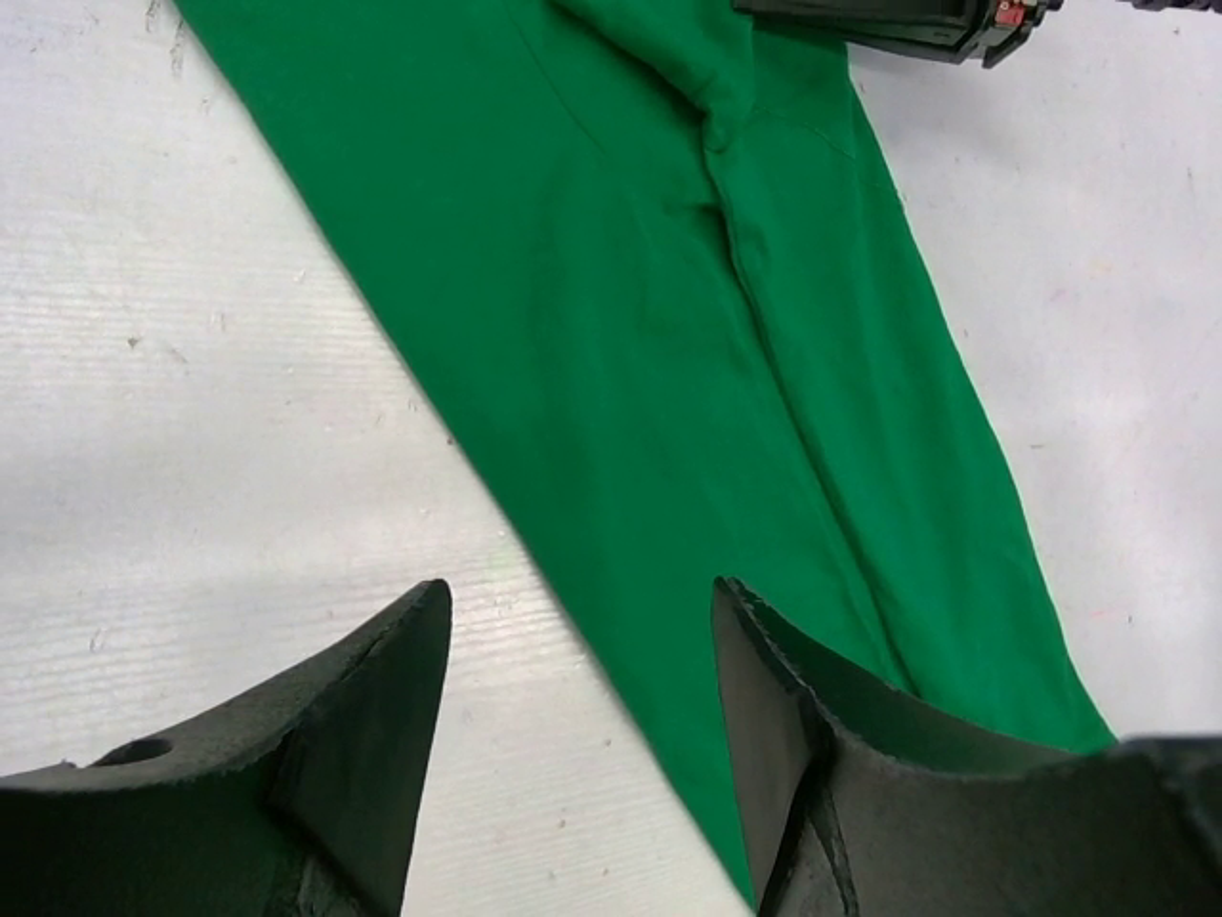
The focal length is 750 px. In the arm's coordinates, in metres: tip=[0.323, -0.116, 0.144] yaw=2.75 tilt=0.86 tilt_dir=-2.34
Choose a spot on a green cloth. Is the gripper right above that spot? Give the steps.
Green cloth: pixel (726, 308)
Spot straight below the gripper: (449, 511)
Offset right in the picture: about 0.111 m
Offset up in the picture: about 0.078 m
Picture right, in the arm's axes = (cos(yaw), sin(yaw)) = (cos(2.75), sin(2.75)) = (-0.924, 0.382)
Picture up, in the arm's axes = (-sin(yaw), cos(yaw)) = (-0.382, -0.924)
Move = offset right * picture right + offset up * picture up = 0.111 * (-0.924, 0.382) + 0.078 * (-0.382, -0.924) = (-0.132, -0.030) m
New position = tip + move = (0.323, -0.116) + (-0.132, -0.030) = (0.191, -0.146) m
Length of the move = sqrt((-0.132)^2 + (-0.030)^2) = 0.135 m
Lined up (within 0.02 m)? 0.135 >= 0.02, so no
